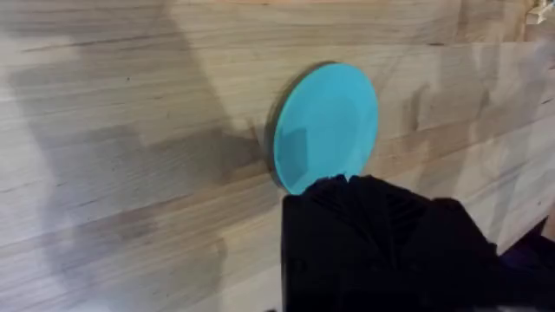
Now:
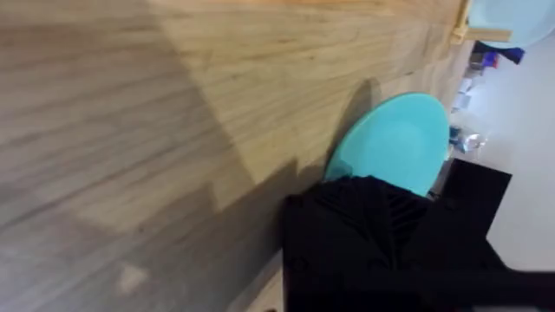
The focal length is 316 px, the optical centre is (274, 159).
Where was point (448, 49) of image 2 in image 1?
[528, 31]
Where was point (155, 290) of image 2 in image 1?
[140, 123]
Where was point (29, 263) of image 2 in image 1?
[70, 69]
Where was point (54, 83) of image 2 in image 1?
out of view
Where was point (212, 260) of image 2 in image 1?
[183, 126]
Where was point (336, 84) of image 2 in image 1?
[303, 30]
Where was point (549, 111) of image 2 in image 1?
out of view
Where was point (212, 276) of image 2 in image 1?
[186, 139]
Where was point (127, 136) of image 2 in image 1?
[117, 22]
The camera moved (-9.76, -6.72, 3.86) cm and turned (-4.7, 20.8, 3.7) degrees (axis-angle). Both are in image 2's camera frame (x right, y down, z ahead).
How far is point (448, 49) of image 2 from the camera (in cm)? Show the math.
In image 1: (528, 31)
Lens distortion: small
Corrected for the turn = (528, 31) rotated by (4.7, -20.8, -3.7) degrees = (374, 16)
Parallax in x = 374 - 448 = -74 px
Pixels from centre = 374 - 274 = 100 px
Depth = (focal length * move right - pixels from centre * move ahead) / parallax = (316 * (-9.76) - 100 * 3.86) / (-74) = (-3084.16 - 386) / (-74) = -3470.16 / (-74) = 46.9 cm
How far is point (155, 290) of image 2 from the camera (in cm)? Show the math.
In image 1: (140, 123)
Lens distortion: small
Corrected for the turn = (140, 123) rotated by (4.7, -20.8, -3.7) degrees = (-36, 98)
Parallax in y = 98 - 290 = -192 px
Pixels from centre = 98 - 159 = -61 px
Depth = (focal length * move down - pixels from centre * move ahead) / parallax = (316 * (-6.72) - (-61) * 3.86) / (-192) = (-2123.52 - (-235.46)) / (-192) = -1888.06 / (-192) = 9.8 cm
